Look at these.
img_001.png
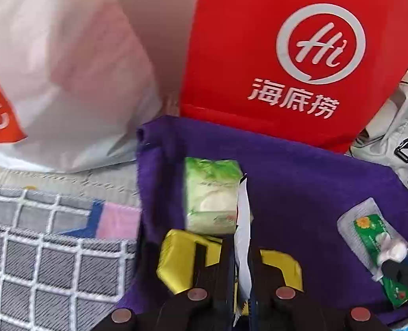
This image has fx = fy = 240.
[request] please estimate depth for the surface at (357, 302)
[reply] 7.3 inches.
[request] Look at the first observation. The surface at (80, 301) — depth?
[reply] It's about 6.3 inches away.
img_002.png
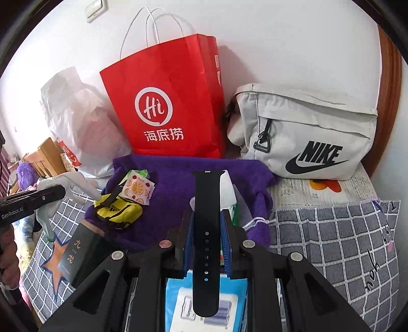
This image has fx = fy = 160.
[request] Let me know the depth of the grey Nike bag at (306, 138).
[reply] 8.9 inches.
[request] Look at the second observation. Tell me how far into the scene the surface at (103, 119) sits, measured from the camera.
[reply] The camera is 13.1 inches from the surface at (103, 119).
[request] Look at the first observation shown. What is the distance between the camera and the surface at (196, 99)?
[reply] 9.6 inches or so.
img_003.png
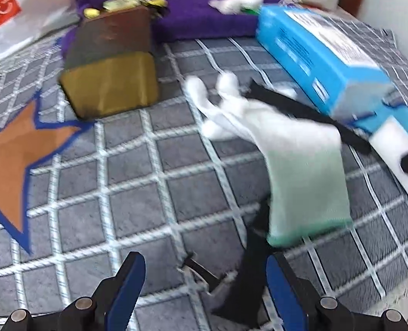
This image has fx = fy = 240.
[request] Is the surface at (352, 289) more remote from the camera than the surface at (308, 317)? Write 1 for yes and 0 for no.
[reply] 1
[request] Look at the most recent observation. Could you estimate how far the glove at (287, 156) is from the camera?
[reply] It's about 5.6 inches away.
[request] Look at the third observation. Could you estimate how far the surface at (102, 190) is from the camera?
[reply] Close to 6.3 inches.
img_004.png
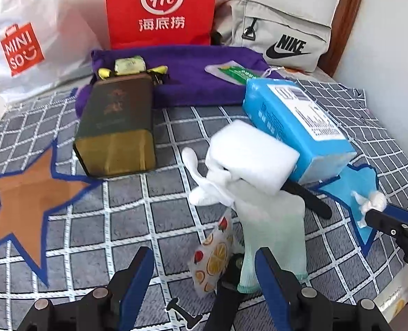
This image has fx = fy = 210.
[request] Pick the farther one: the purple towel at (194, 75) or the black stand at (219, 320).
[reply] The purple towel, by depth.
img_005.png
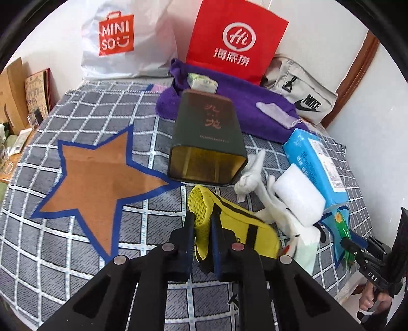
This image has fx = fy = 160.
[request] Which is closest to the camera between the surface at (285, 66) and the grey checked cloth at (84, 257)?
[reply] Should be the grey checked cloth at (84, 257).
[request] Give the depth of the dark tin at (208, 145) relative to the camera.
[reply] Roughly 5.7 inches.
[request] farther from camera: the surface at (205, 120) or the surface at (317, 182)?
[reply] The surface at (317, 182) is further away.
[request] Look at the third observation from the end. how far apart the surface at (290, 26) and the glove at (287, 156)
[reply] 6.5 inches or so.
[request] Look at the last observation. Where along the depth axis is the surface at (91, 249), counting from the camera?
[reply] About 4.5 inches from the camera.
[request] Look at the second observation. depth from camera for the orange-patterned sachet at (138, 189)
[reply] Depth: 11.5 inches.
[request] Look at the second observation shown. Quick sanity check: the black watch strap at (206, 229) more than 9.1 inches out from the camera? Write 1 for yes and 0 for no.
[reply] 0
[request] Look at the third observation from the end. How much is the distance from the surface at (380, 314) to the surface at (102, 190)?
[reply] Approximately 9.1 inches.
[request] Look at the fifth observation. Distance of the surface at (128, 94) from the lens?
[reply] Roughly 10.1 inches from the viewpoint.
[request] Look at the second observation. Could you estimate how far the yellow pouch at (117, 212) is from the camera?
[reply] It's 10.0 inches away.
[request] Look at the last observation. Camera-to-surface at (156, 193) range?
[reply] The camera is 6.7 inches from the surface at (156, 193).
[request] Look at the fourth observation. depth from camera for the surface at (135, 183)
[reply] About 8.4 inches from the camera.
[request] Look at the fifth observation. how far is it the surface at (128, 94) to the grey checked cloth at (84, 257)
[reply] Somewhere around 11.3 inches.
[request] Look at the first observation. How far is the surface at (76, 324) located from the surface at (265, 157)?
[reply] Around 9.9 inches, point to point.
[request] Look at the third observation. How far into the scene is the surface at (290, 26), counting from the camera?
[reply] Depth: 8.3 inches.
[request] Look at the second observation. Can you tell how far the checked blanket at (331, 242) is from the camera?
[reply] 7.1 inches from the camera.
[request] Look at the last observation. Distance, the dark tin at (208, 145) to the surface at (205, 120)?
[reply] I'd say 1.5 inches.
